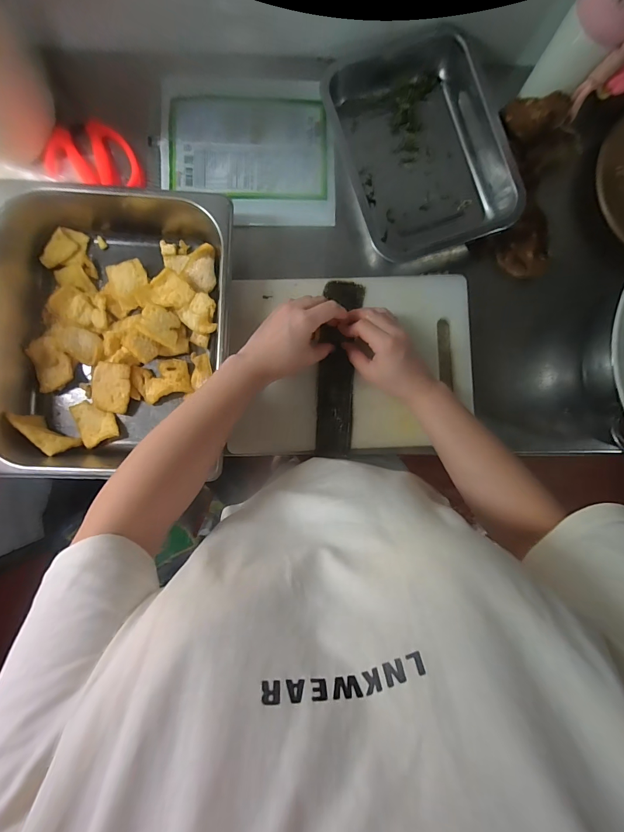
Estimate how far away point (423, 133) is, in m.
0.436
